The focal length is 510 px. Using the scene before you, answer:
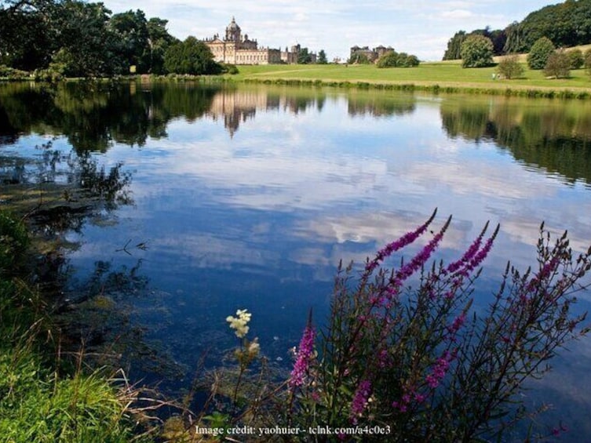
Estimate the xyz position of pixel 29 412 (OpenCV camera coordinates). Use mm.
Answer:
(-2396, 1725, 4542)

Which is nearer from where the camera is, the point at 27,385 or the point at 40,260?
the point at 27,385

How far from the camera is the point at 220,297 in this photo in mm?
9555

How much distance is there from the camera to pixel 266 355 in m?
7.70

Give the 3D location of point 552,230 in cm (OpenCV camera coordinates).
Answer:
(759, 25, 1499)

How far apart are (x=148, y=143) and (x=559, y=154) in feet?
77.7

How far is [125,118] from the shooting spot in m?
39.4

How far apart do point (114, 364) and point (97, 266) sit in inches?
162

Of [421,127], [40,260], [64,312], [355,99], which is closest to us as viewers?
[64,312]

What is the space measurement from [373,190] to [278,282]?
9.75 metres

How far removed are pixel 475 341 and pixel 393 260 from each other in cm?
396

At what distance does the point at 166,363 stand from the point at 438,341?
4.23 m

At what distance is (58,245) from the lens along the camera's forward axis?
1139 centimetres

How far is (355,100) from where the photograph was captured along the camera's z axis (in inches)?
2760

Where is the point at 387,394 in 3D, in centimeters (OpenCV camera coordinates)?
(83, 157, 458)

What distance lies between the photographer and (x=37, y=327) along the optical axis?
20.9 feet

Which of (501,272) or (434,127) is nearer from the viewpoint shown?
(501,272)

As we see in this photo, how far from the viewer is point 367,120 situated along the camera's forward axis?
45285mm

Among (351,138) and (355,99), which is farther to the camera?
(355,99)

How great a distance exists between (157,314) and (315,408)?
5.29 meters

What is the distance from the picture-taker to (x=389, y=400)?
15.0 feet

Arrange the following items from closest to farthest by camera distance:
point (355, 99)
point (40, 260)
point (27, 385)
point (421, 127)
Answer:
point (27, 385), point (40, 260), point (421, 127), point (355, 99)

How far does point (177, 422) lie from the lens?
5872 millimetres
